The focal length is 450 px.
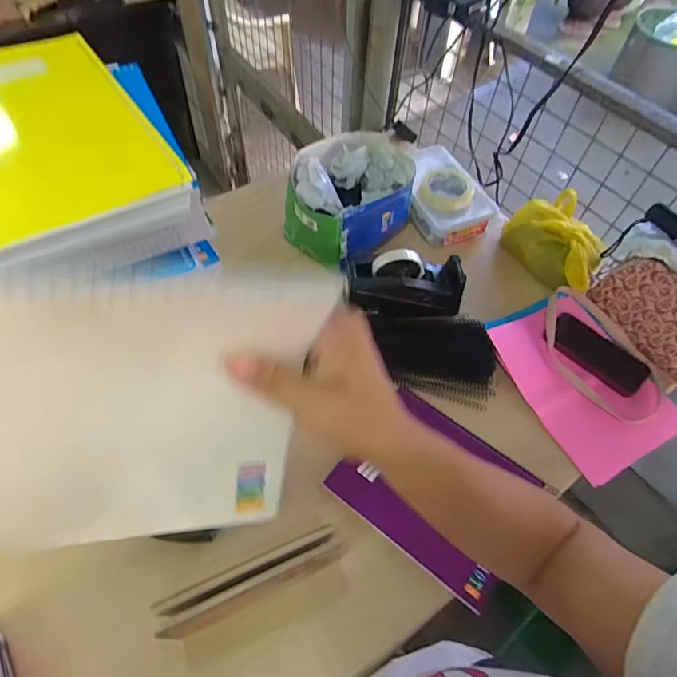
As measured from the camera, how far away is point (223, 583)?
1.534 feet

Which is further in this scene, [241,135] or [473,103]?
[241,135]

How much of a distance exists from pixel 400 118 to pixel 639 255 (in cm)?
69.3

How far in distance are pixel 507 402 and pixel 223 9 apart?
189.3 centimetres

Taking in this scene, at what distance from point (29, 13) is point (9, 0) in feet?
0.216

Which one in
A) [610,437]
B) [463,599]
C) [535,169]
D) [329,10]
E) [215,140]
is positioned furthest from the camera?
[215,140]

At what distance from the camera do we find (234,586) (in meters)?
0.468

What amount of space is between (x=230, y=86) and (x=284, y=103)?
25.36 inches

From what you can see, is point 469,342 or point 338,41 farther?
point 338,41

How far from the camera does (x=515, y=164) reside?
3.110 ft

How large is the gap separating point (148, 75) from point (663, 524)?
2.780 meters

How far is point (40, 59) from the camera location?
1.329ft

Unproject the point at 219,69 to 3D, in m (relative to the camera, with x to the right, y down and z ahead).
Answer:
(-0.532, -1.197, 1.992)

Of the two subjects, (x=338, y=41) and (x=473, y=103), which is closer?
(x=473, y=103)

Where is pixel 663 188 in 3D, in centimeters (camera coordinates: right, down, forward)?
(52.8, -24.4, 72.5)

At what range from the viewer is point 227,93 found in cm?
206.4

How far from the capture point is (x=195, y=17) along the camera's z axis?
72.48 inches

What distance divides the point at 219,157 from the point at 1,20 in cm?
98.2

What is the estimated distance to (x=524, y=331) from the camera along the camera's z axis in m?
0.796

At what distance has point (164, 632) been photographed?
0.440 meters

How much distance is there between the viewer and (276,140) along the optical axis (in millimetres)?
1841

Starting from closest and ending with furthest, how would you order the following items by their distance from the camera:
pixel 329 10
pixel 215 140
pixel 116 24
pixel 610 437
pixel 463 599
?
pixel 463 599, pixel 610 437, pixel 329 10, pixel 116 24, pixel 215 140

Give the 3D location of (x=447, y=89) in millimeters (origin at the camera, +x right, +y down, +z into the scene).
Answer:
(245, -561, 1004)
